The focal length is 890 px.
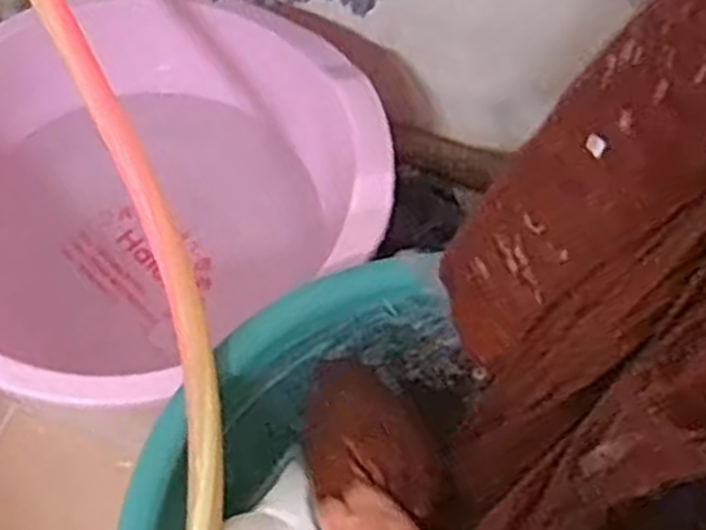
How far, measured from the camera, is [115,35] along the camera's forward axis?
76.2 centimetres

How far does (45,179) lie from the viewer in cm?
77.7

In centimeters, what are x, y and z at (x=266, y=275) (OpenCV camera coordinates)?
(-8.0, 1.0, 81.7)

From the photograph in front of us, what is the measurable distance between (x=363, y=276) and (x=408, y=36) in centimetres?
28.6

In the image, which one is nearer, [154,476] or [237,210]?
[154,476]

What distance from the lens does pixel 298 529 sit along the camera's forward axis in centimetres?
53.5

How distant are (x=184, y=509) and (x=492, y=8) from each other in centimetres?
47.9

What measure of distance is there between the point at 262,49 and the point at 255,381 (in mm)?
319

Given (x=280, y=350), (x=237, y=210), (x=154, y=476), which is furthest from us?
(x=237, y=210)

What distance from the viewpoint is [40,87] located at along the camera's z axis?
2.572 feet

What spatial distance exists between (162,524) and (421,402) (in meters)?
0.20

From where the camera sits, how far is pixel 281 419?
577mm

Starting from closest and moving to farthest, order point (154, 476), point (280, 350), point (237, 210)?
point (154, 476) → point (280, 350) → point (237, 210)

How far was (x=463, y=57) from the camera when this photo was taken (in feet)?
2.69

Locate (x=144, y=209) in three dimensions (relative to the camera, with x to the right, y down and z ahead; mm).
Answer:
(-136, -37, 572)

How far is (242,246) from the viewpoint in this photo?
0.82 meters

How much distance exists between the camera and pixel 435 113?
34.19 inches

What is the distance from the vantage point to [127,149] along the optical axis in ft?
1.91

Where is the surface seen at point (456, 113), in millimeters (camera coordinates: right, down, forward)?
(94, -141, 867)

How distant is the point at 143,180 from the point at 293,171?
268mm

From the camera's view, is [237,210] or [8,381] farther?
[237,210]

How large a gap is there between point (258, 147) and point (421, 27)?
0.18 metres
